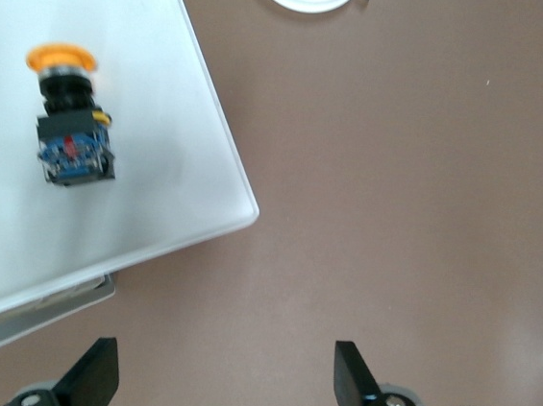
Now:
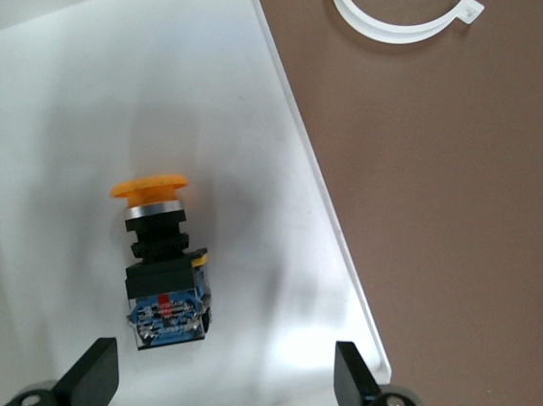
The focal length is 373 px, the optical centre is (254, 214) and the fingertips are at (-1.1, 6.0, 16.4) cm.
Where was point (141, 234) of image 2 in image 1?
[52, 91]
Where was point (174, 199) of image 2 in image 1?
[79, 66]
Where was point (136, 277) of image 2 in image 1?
[46, 124]
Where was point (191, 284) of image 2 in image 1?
[91, 129]
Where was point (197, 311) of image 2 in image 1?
[96, 151]
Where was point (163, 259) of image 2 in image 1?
[69, 110]
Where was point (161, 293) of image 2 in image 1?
[66, 135]
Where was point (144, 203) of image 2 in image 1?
[54, 65]
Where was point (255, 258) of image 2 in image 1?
[152, 127]
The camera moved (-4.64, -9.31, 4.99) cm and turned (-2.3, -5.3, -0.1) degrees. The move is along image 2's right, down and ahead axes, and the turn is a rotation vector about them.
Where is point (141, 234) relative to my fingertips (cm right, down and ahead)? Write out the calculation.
In image 1: (52, 91)
Lens distortion: small
Without the rotation = (52, 91) rotated by (2.3, 5.3, 0.1) degrees = (92, 80)
Shift in y = 80 - 234 = -154 px
Pixels from centre = 80 - 214 = -134 px
Depth = (focal length * move down - pixels from centre * move ahead) / shift = (373 * (-9.31) - (-134) * 4.99) / (-154) = (-3472.63 - (-668.66)) / (-154) = -2803.97 / (-154) = 18.2 cm
Right of the camera = (x - centre x) * depth / focal length = (141 - 254) * 18.2 / 373 = -5.5 cm
Down from the camera = (y - centre y) * depth / focal length = (234 - 214) * 18.2 / 373 = 1.0 cm
From the fingertips = (right, down, depth) - fingertips = (-5.5, 1.0, 18.2) - (-1.1, 6.0, 16.4) = (-4.4, -5.0, 1.8) cm
Is that point where the fingertips would close? no
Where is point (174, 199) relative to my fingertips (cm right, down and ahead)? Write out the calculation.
In image 1: (79, 66)
Lens distortion: small
Without the rotation = (79, 66) rotated by (2.3, 5.3, 0.1) degrees = (117, 54)
Shift in y = 54 - 199 = -145 px
Pixels from centre = 54 - 214 = -160 px
Depth = (focal length * move down - pixels from centre * move ahead) / shift = (373 * (-9.31) - (-160) * 4.99) / (-145) = (-3472.63 - (-798.4)) / (-145) = -2674.23 / (-145) = 18.4 cm
Right of the camera = (x - centre x) * depth / focal length = (174 - 254) * 18.4 / 373 = -3.9 cm
Down from the camera = (y - centre y) * depth / focal length = (199 - 214) * 18.4 / 373 = -0.7 cm
From the fingertips = (right, down, depth) - fingertips = (-3.9, -0.7, 18.4) - (-1.1, 6.0, 16.4) = (-2.8, -6.7, 2.0) cm
Is that point where the fingertips would close? no
